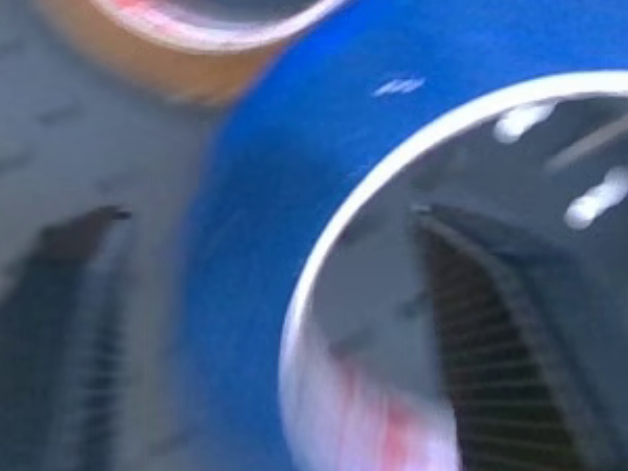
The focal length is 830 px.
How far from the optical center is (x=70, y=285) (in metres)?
0.074

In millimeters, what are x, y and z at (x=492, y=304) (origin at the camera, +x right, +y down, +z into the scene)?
(16, 6, 80)

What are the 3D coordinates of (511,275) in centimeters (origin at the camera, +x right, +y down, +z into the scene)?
(1.8, 0.3, 8.0)

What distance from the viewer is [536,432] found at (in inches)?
2.83

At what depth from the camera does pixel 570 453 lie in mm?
67

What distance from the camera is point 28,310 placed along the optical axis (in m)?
0.071

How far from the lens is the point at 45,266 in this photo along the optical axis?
0.077 metres

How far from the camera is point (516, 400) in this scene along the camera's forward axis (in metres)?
0.076

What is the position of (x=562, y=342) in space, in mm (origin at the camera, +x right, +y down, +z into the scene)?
(20, 9, 73)

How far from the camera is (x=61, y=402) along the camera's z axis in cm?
6.2

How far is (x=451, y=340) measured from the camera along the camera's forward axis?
0.308 feet

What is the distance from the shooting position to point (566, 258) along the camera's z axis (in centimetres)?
8.3
